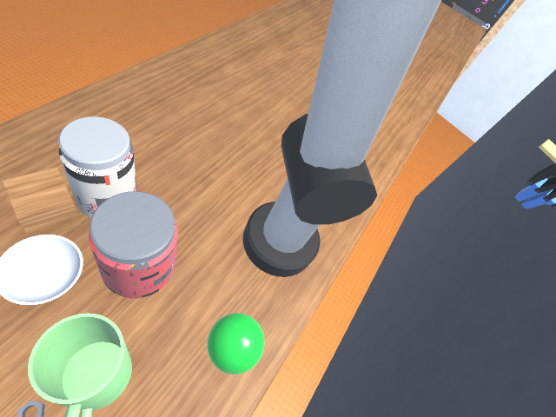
Please compare the jar at (134,243) and the point at (274,346) and say which is nearer to the camera.
Answer: jar at (134,243)
Estimate depth: the cube at (42,202). [mm]
Answer: 391
From the camera, how far is the point at (350,221)? [mm]
Answer: 588
I'd like the distance from the camera to the bowl at (39,269). [mm]
Answer: 401
nearer the camera? the point at (103,252) or the point at (545,69)
Answer: point at (103,252)
Where along the depth axis is the point at (479,70), counting from the camera? [mm]
Answer: 2271
So how far away from us is the point at (53,306) in this picture? [mm]
Answer: 388
distance from the bowl at (39,269) to the point at (545,69)? [mm]
Answer: 2682
